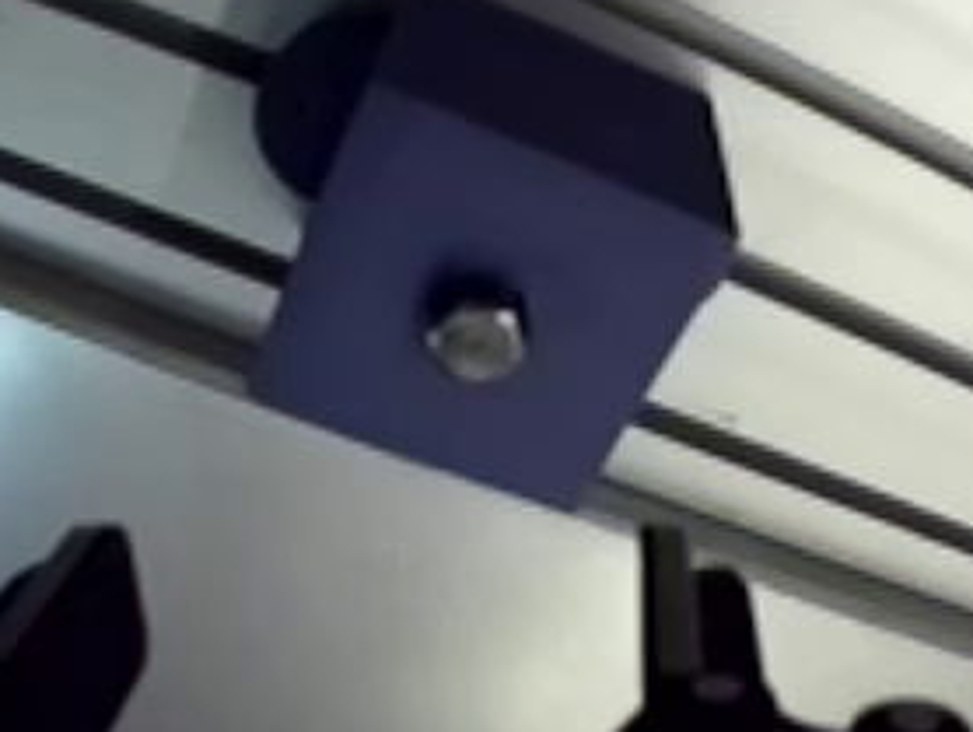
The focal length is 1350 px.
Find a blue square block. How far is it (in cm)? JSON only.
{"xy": [523, 180], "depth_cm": 24.1}
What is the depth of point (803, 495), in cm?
37.6
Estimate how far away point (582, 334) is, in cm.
26.1
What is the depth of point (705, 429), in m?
0.368
